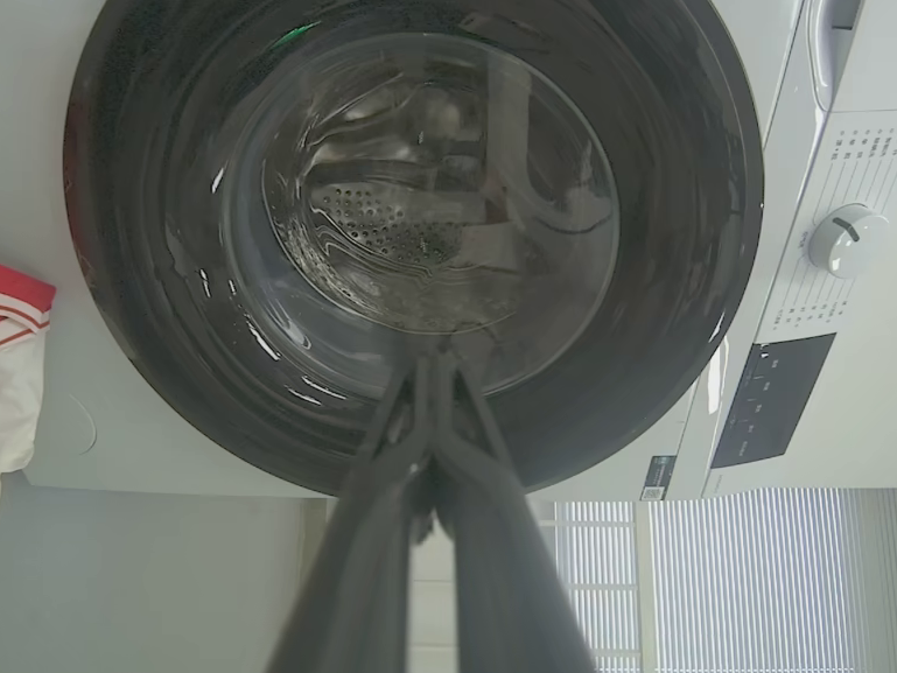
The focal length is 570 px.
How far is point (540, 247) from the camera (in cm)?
47.1
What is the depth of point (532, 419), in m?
0.502
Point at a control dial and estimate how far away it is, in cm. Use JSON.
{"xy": [847, 242], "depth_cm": 43.8}
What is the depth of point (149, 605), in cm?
90.4
